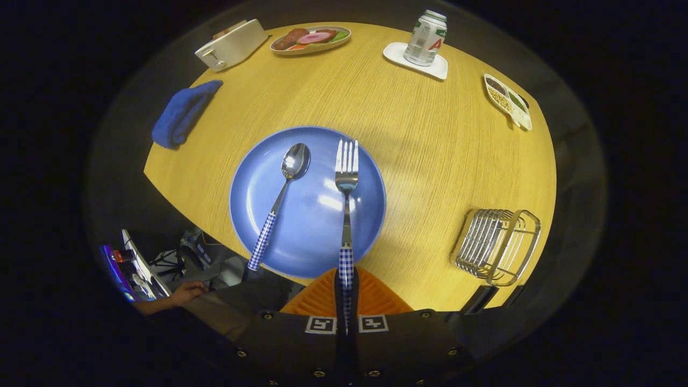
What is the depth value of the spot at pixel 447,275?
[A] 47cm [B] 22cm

[B]

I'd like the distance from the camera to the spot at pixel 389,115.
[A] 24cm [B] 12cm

[A]

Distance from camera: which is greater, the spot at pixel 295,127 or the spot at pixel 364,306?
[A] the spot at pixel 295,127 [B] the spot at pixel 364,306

[A]

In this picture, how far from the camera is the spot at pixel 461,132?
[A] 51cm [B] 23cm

[B]

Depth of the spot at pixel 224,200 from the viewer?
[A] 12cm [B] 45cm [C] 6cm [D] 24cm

[D]

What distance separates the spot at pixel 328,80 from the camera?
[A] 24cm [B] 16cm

[A]

